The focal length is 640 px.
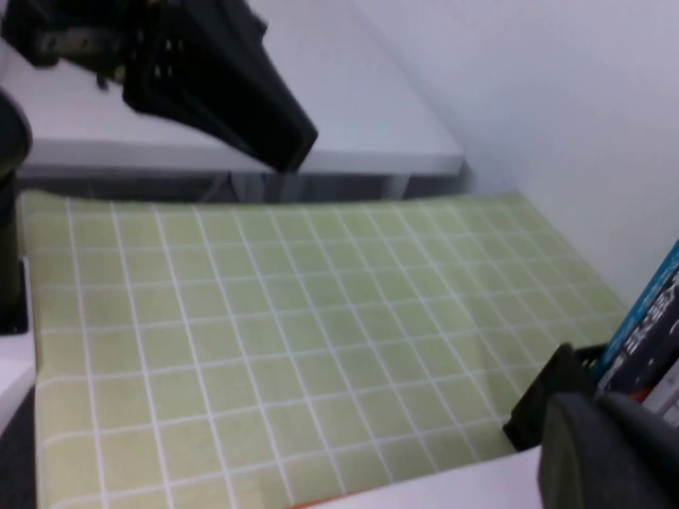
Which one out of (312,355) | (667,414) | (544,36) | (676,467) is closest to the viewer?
(676,467)

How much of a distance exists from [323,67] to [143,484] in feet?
2.45

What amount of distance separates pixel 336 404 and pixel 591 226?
1.445 ft

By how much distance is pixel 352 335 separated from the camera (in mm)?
635

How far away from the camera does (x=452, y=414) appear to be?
59.1cm

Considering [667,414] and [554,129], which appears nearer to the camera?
[667,414]

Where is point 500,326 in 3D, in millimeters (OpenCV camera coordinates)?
(182, 69, 693)

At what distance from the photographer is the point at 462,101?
1.01 m

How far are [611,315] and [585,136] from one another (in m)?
0.23

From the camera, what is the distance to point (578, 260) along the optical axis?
816 mm

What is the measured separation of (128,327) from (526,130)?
600 millimetres

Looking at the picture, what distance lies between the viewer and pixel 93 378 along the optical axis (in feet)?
1.76

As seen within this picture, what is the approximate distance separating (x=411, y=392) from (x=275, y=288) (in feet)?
0.57

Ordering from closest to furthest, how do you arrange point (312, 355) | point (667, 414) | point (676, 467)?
point (676, 467) < point (667, 414) < point (312, 355)

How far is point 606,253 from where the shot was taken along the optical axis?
80.0 centimetres

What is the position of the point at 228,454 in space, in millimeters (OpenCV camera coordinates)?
(-81, 153, 512)

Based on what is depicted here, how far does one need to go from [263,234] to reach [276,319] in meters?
0.13

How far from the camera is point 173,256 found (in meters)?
0.66

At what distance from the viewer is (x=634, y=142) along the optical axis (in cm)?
74.7

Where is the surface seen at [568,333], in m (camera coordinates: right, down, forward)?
(0.260, 0.079, 0.708)

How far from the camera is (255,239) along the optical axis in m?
0.71

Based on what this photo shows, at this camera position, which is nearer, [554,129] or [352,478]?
[352,478]
